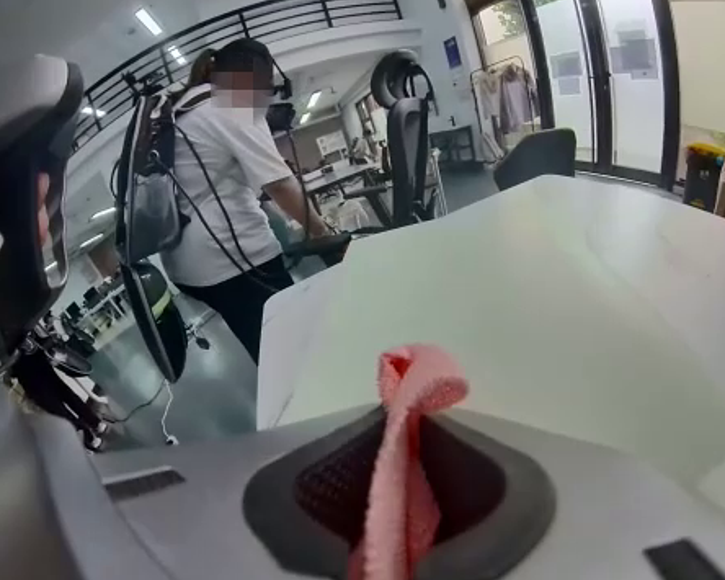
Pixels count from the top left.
> Depth reading at point 226,361 in meters?
about 1.88 metres
> What is the distance between point 226,361 and point 209,388, measured point to point in meters?
about 0.25 metres
> How far off is point 534,97 from point 541,111 in meters?
about 0.24 metres
> Any idea how far point 266,337 is from point 325,59 in meters?
about 4.48 metres
> Where along the depth axis is point 505,95, counting from the camera in meters?
about 2.22 metres
> Depth of point 209,388 from the viewer in meters?
about 1.68 metres
